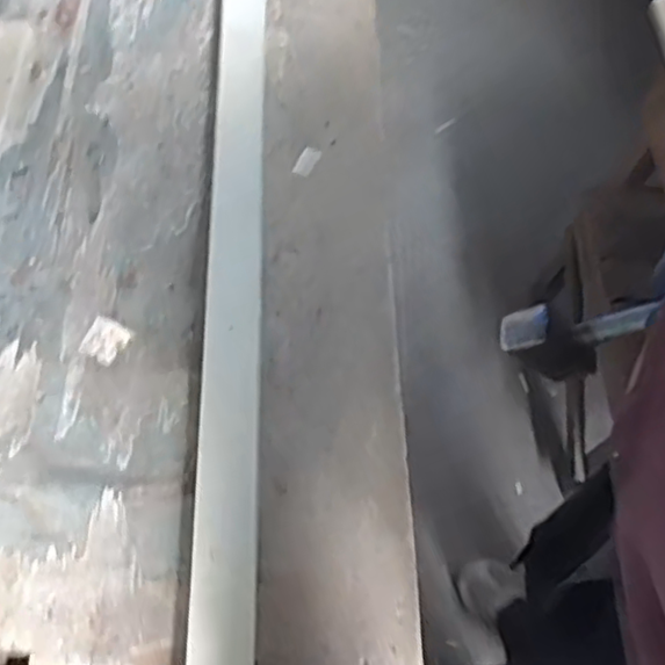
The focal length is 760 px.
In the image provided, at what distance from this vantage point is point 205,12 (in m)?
0.938

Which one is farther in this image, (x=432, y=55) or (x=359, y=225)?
(x=432, y=55)

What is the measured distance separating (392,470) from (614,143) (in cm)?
141.0

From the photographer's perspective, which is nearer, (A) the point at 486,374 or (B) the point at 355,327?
(B) the point at 355,327

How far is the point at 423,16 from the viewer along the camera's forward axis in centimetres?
198.3

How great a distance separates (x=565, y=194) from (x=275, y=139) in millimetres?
1109

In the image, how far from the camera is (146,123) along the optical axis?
2.783ft

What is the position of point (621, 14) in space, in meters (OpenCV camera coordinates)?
(0.765, -0.856, 2.119)

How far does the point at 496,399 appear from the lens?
1.431m

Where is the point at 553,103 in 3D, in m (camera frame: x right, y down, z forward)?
(0.513, -0.542, 1.851)

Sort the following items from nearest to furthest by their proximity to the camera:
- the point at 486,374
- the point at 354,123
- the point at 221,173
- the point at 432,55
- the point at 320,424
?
1. the point at 320,424
2. the point at 221,173
3. the point at 354,123
4. the point at 486,374
5. the point at 432,55

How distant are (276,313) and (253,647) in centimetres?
30.6

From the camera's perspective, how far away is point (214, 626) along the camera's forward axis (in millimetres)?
560

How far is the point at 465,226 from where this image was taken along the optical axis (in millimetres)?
1677

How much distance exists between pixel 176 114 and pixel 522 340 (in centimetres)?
47.4

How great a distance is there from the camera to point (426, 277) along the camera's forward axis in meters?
1.601

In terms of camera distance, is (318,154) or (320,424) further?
(318,154)

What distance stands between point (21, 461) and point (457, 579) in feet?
2.575

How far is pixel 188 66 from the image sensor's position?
893mm

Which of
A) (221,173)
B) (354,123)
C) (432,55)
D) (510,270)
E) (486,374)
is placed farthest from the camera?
(432,55)

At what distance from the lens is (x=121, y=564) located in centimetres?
60.8

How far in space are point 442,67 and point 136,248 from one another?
1.308m

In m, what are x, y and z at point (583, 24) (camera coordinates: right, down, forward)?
(0.650, -0.811, 2.063)
